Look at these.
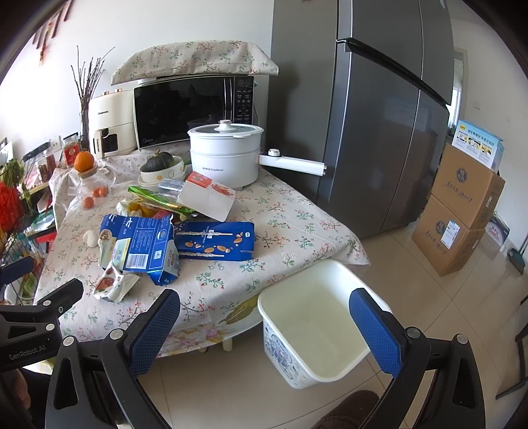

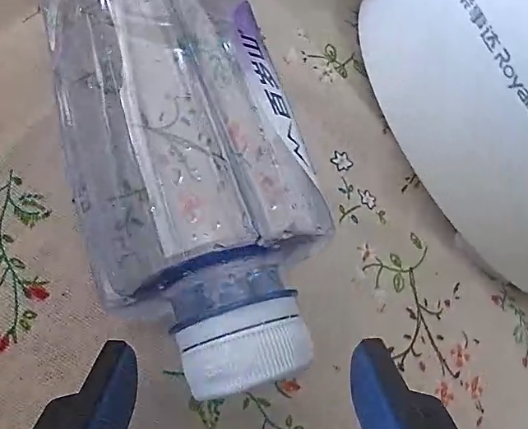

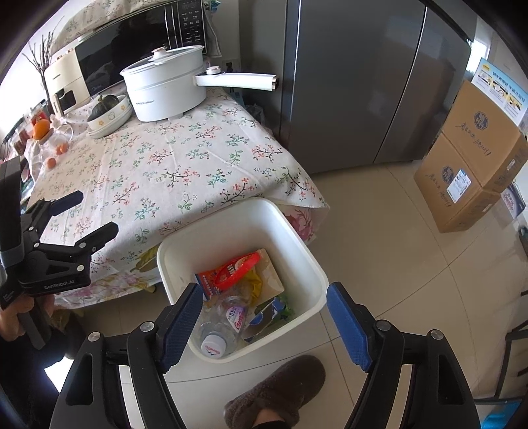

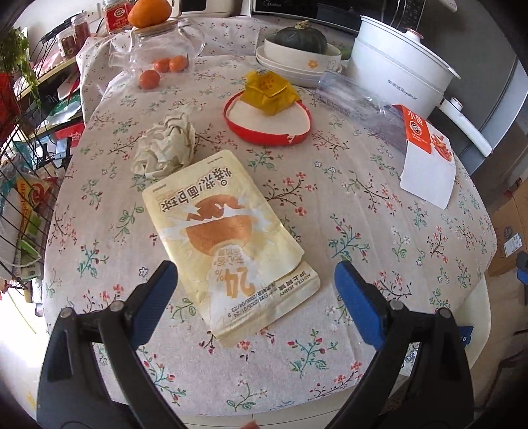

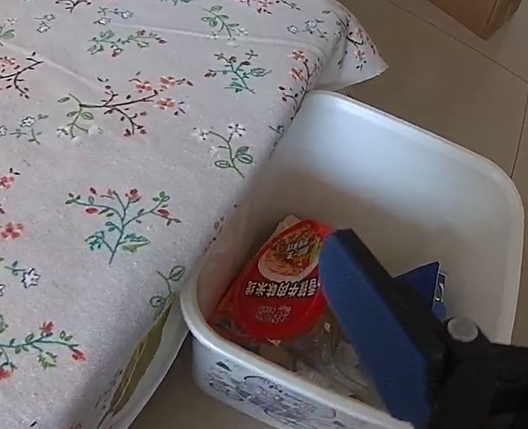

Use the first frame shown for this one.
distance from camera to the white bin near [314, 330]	49 cm.
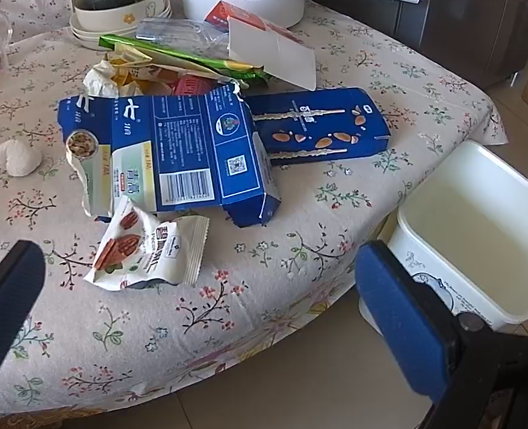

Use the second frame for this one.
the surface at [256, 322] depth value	10 cm.
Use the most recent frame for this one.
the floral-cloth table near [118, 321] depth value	26 cm.
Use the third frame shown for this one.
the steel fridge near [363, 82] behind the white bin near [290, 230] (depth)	7 cm.
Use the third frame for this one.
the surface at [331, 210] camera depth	67 cm.
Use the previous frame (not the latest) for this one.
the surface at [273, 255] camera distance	45 cm.
